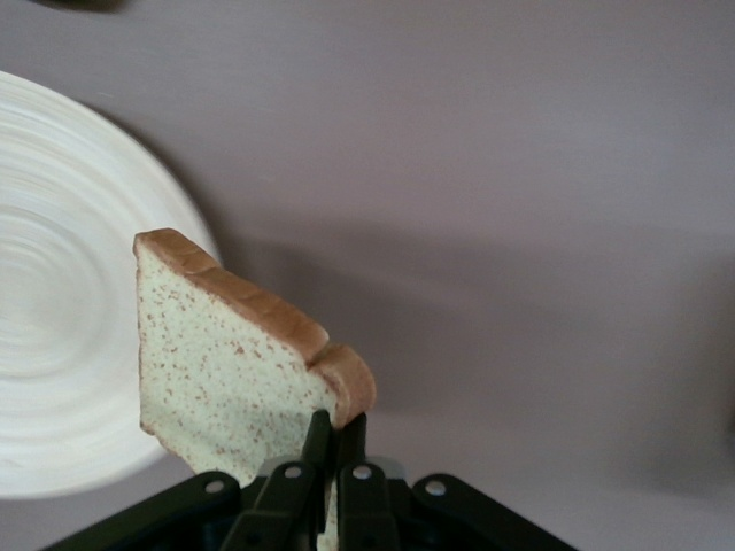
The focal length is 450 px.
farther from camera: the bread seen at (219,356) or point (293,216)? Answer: point (293,216)
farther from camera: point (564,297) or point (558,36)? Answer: point (564,297)
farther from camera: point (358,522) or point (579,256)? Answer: point (579,256)
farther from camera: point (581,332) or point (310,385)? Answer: point (581,332)
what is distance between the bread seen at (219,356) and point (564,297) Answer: 32 cm
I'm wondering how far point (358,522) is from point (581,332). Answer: 37 cm
